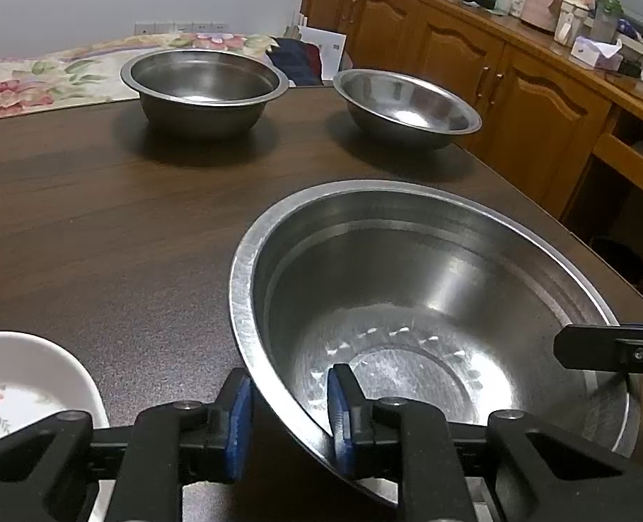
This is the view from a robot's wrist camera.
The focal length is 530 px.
Q1. Tell me the distance from the viewpoint to the spot at pixel 619,114. (Unit: inches)
A1. 44.6

Q2. What's the distance from my viewpoint to the spot at pixel 261,93 in inches?
A2. 16.5

Q3. distance from camera to the spot at pixel 552,191 in inches?
A3. 52.6

Q4. Work out how far the spot at pixel 3,341 is from the camera's viewpoint. (Unit: inches)
A4. 6.7

Q5. From this vantage point, how far off is the spot at pixel 457,100 in inches?
A5. 18.7

